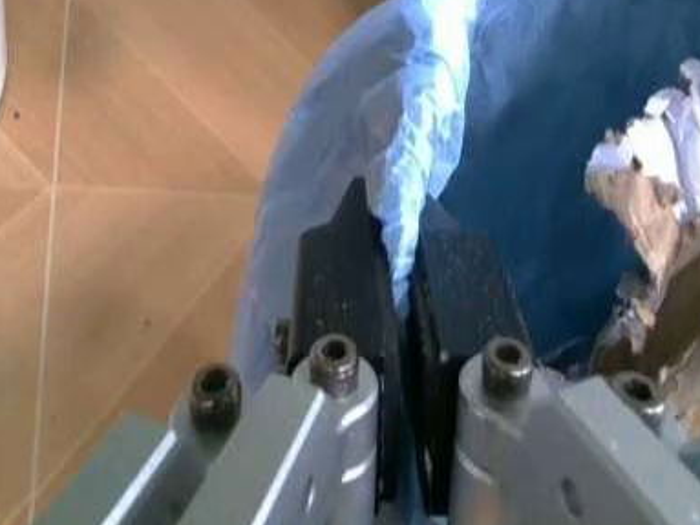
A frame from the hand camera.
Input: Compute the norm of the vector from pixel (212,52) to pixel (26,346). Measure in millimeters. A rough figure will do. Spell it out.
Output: Three hundred one millimetres.
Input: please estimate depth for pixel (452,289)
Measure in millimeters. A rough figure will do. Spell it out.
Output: One hundred six millimetres.
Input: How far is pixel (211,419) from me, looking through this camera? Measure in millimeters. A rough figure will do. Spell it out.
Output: Ninety-one millimetres.
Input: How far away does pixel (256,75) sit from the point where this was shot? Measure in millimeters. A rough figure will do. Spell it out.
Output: Six hundred thirty-one millimetres.
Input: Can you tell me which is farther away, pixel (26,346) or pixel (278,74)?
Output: Pixel (278,74).
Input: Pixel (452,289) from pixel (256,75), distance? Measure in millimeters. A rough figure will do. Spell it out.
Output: Five hundred sixty-one millimetres.
